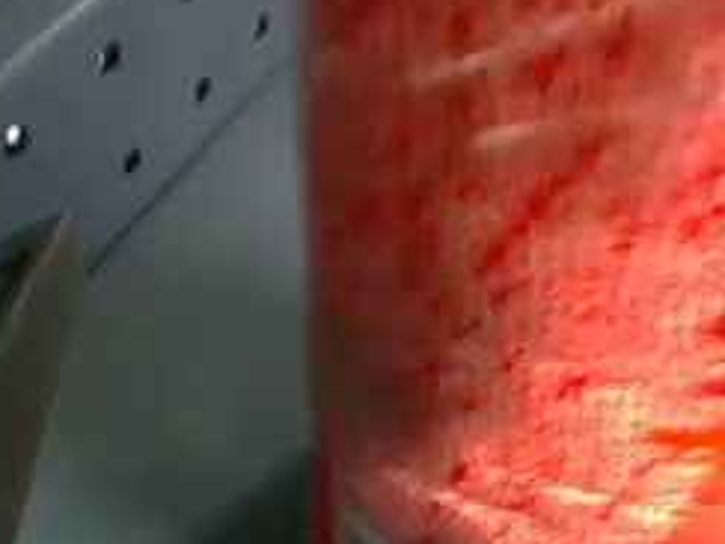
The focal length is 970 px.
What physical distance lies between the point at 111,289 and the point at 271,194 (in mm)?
40

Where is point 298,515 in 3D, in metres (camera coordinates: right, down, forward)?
(-0.011, 0.041, 0.165)

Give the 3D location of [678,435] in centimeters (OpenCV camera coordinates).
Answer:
(2.9, 1.5, 8.7)

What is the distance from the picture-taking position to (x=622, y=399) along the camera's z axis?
3.32 inches

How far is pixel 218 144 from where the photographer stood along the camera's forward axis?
22.6cm

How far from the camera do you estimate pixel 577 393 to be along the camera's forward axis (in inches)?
3.34

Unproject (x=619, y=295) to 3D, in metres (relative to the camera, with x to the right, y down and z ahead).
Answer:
(0.021, 0.002, 0.077)

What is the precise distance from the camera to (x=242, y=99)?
0.233 m

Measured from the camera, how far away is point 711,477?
9.1cm

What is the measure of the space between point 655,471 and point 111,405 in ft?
0.387

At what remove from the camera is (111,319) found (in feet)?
0.642

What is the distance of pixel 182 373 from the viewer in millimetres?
186

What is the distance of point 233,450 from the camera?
0.174 metres

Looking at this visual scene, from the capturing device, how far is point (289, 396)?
181mm
